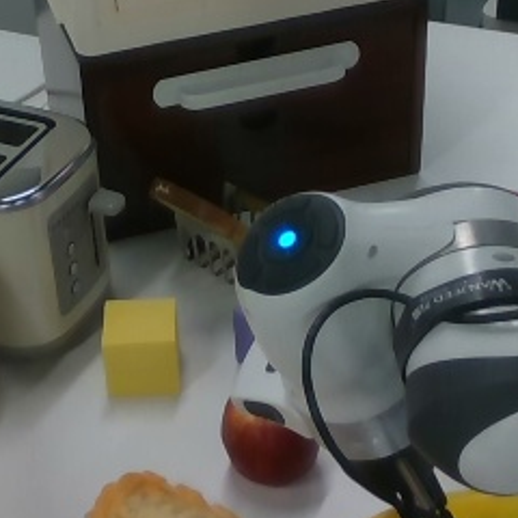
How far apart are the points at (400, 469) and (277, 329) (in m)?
0.178
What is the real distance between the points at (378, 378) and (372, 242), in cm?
9.9
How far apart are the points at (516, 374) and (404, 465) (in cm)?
20.7
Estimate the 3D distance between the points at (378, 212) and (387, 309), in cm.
5.7
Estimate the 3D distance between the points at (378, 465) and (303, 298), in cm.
18.5
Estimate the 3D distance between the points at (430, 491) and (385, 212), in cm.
23.9
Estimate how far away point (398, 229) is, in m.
0.728
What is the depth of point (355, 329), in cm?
73.4
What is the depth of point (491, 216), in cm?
73.4
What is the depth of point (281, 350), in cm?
74.9
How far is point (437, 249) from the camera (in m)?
0.726
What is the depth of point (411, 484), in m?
0.859
